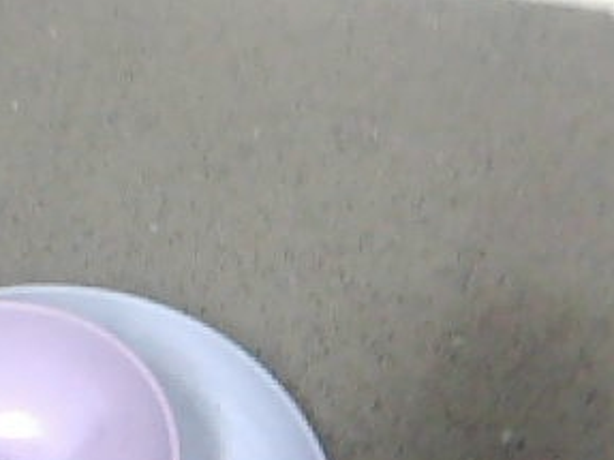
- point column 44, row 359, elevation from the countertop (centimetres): 4.0
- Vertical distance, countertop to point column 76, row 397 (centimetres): 3.0
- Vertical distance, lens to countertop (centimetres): 36.0
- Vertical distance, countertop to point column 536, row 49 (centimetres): 0.0
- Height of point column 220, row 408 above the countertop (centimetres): 2.1
